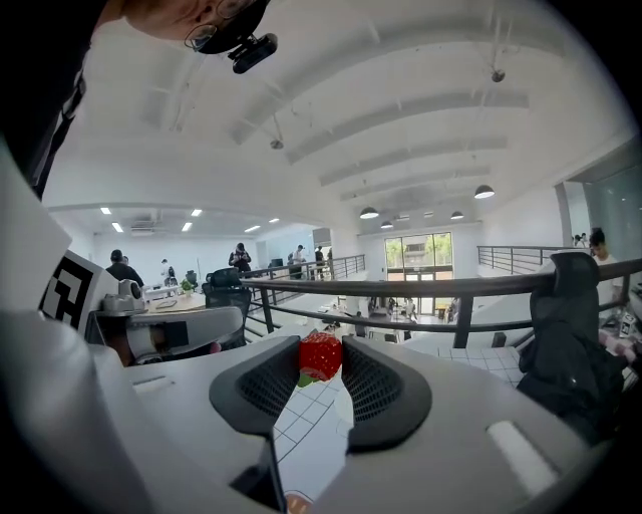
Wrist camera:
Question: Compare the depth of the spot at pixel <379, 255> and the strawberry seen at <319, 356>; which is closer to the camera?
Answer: strawberry seen at <319, 356>

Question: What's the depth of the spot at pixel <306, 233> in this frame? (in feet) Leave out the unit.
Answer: 19.0

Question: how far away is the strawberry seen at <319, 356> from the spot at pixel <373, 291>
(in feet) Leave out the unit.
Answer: 2.3

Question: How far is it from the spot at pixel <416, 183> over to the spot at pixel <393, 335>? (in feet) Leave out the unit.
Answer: 16.4

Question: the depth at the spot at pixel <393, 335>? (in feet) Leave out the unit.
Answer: 14.5

